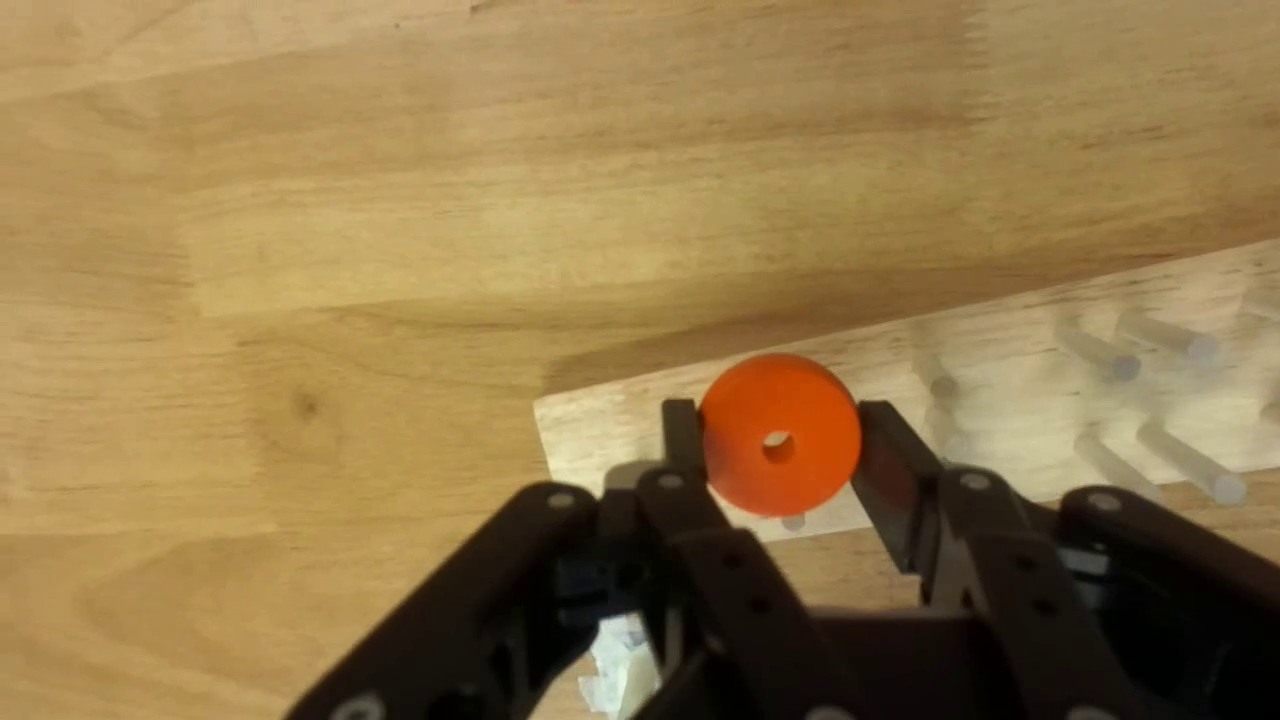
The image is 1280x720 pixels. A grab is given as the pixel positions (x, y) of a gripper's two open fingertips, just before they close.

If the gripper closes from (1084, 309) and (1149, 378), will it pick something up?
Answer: Yes

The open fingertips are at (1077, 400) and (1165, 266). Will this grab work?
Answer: Yes

